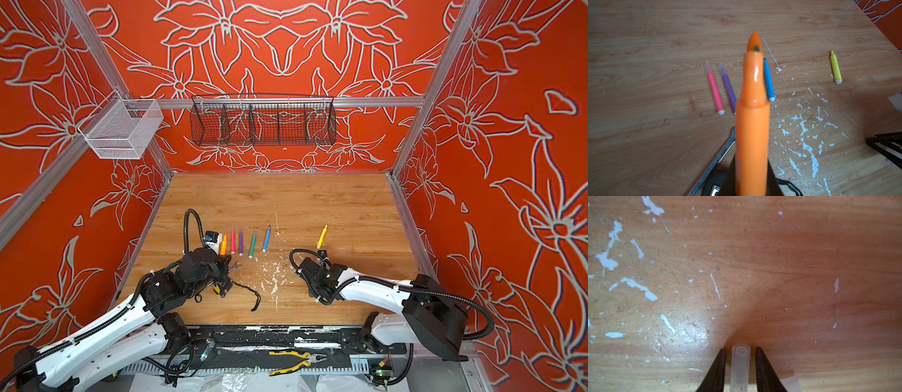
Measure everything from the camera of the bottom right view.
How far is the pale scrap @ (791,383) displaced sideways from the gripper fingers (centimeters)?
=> Right: 4.6 cm.
